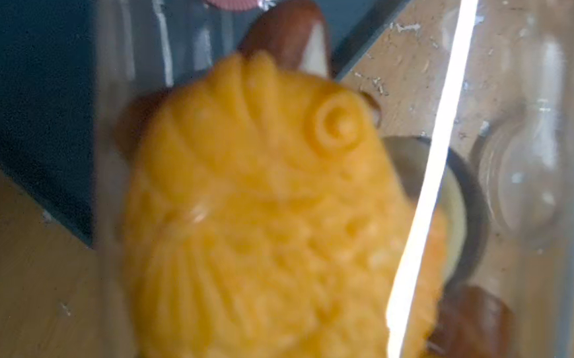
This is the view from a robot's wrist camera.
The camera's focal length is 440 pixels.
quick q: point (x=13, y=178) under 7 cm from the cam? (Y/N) N
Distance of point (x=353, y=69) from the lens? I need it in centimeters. 20.1 cm
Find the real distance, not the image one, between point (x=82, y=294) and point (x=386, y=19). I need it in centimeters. 17.6 cm
